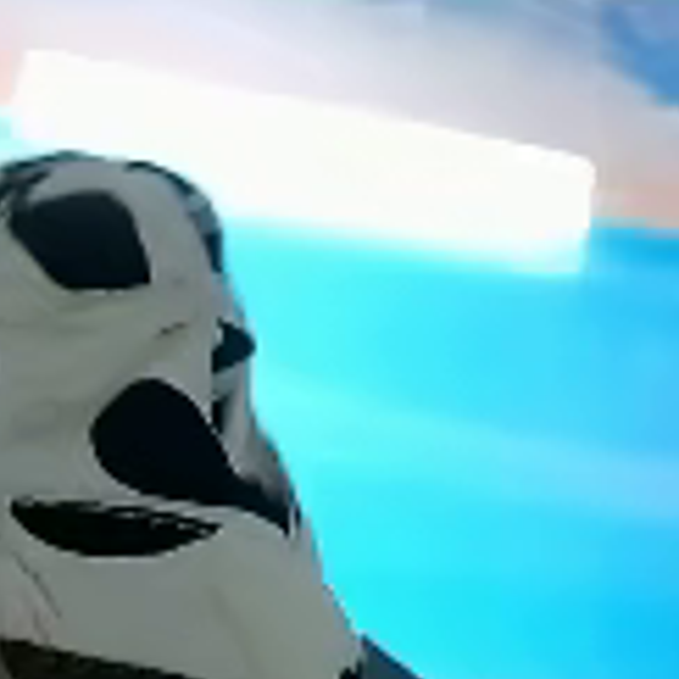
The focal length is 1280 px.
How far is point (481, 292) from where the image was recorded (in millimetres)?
451

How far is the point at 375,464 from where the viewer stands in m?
0.430

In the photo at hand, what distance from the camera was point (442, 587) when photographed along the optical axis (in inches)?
16.83

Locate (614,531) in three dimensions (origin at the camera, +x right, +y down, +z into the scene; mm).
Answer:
(97, 67, 445)

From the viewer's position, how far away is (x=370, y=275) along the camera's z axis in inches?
17.42

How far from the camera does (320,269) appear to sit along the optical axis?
439mm

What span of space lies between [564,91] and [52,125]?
179mm

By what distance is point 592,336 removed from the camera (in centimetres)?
45.7

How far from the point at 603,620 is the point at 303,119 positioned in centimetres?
20.1

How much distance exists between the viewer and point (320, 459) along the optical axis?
42.6cm

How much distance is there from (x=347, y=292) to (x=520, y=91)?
9.7cm

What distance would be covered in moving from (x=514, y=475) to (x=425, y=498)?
0.033 meters

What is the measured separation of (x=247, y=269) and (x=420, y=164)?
0.236 ft

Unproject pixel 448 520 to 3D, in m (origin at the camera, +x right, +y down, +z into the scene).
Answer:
(0.037, 0.061, 0.433)

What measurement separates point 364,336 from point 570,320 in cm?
7.5

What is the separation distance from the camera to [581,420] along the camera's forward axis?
450mm

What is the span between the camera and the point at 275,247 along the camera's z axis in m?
0.437

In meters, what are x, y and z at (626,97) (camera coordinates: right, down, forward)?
(0.103, -0.086, 0.475)
